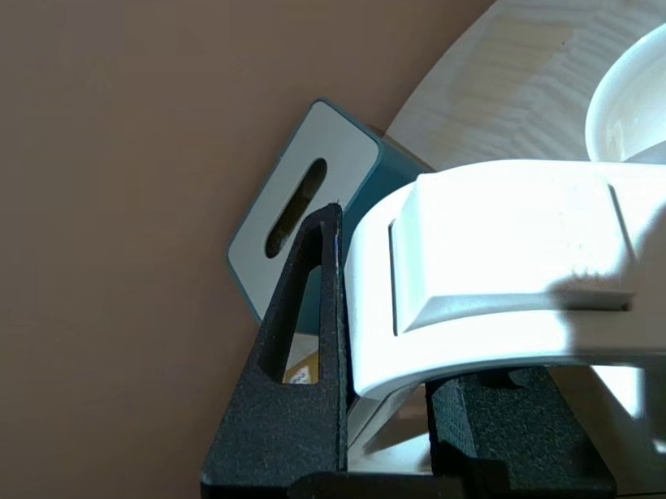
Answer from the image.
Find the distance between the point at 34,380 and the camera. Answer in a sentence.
The z-distance from the camera to the point at 34,380 is 471 mm.

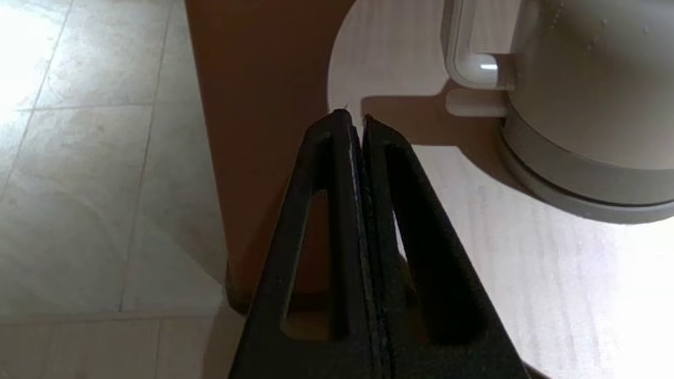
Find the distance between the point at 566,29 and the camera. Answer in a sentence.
The z-distance from the camera to the point at 566,29 is 366 mm.

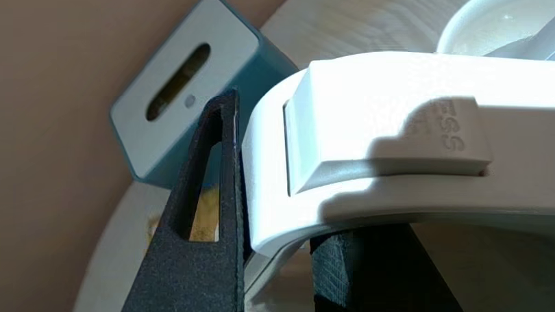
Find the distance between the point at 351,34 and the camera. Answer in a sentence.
The z-distance from the camera to the point at 351,34 is 435 mm.

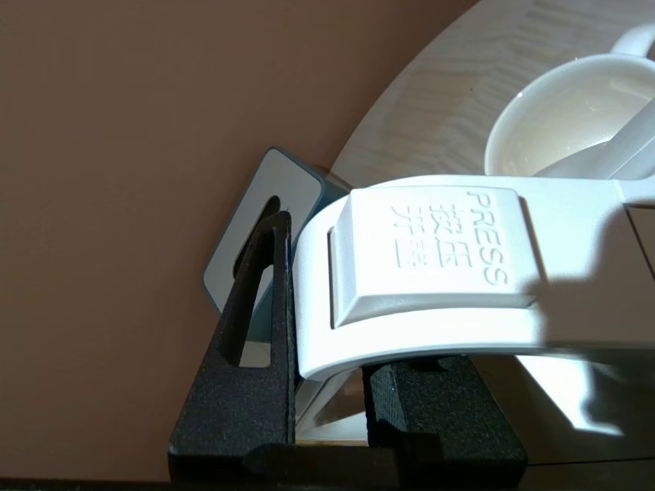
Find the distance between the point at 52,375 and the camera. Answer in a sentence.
The z-distance from the camera to the point at 52,375 is 456 mm.

